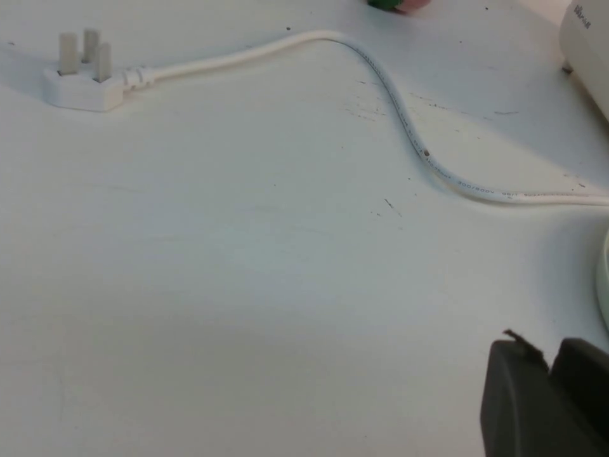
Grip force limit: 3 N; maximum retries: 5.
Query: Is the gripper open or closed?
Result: The gripper looks closed, or almost closed, with its dark fingers close together.
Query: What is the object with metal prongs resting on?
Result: It is resting on a pale, flat surface.
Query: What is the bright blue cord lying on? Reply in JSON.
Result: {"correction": "The cord is white, not bright blue.", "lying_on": "a pale, flat surface"}
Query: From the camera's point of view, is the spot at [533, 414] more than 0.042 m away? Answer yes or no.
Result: yes
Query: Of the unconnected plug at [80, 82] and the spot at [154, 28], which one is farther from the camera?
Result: The farther one is the spot at [154, 28].
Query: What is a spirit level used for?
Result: A spirit level is used to check whether a surface is level or upright.
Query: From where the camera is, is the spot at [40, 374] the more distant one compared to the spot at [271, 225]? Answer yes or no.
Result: no
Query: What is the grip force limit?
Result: The grip force limit is 3 N.
